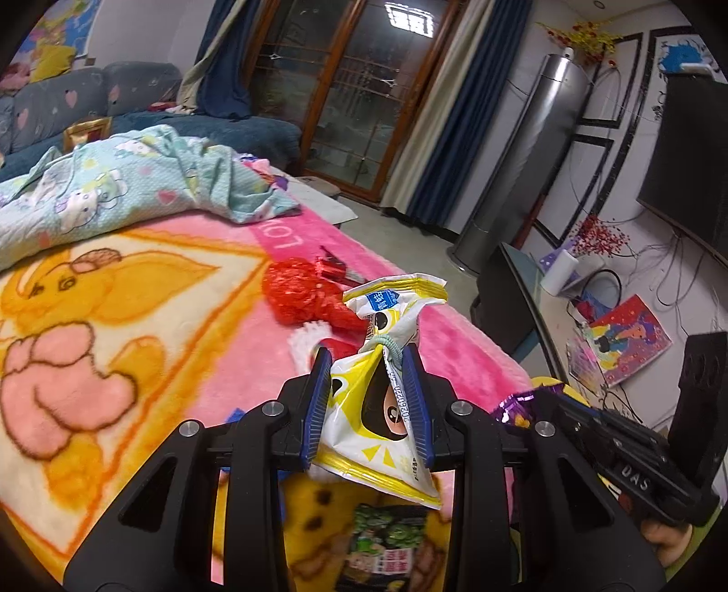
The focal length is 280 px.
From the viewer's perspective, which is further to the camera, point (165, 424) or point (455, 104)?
point (455, 104)

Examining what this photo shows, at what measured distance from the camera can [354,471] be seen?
0.09 metres

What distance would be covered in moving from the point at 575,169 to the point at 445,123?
980 millimetres

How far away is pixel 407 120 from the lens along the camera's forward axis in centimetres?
199.3

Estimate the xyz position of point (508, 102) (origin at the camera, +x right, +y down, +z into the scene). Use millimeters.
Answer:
(1112, -1442, 1583)

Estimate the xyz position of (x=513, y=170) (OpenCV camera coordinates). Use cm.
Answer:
(99.9, -79.4, 155.1)

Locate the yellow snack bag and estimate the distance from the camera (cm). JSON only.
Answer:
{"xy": [382, 410], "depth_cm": 10.7}

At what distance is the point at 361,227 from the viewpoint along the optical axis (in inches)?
76.61

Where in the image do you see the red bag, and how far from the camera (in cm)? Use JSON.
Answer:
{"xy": [300, 296], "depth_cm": 26.5}

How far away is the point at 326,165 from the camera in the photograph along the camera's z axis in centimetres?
242.4

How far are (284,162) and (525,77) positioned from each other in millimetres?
2097

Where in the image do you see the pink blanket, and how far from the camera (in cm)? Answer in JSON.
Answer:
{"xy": [191, 328], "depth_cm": 22.8}

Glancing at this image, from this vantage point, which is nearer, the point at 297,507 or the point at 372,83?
the point at 297,507

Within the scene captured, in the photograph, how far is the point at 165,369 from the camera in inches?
7.29

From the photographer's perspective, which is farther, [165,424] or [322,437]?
[165,424]

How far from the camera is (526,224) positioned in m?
1.79

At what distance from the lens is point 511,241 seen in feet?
6.13

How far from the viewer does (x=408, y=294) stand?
0.14 meters

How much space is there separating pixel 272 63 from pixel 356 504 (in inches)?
116.38

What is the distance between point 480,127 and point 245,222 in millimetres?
1981
